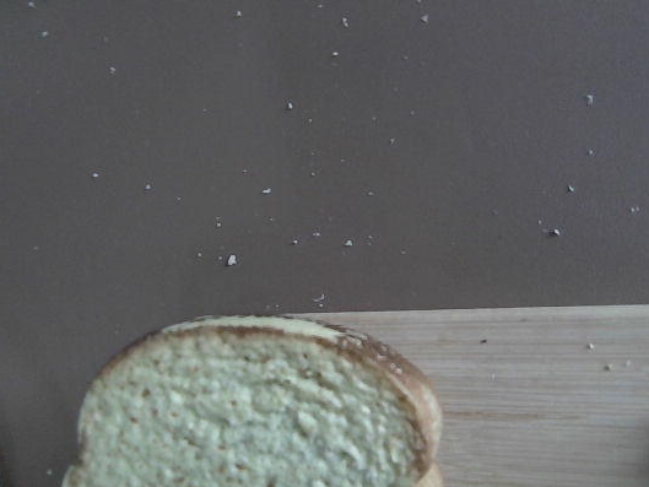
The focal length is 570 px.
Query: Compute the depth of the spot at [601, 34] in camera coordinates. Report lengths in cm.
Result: The spot at [601, 34] is at a depth of 22.7 centimeters.
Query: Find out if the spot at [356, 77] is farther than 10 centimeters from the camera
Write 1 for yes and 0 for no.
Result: 1
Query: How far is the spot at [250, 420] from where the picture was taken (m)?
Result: The spot at [250, 420] lies at roughly 0.157 meters from the camera.
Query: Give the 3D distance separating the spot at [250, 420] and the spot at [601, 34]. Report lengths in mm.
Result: The estimated distance from the spot at [601, 34] to the spot at [250, 420] is 201 millimeters.
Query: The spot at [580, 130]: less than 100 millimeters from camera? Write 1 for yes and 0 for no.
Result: 0
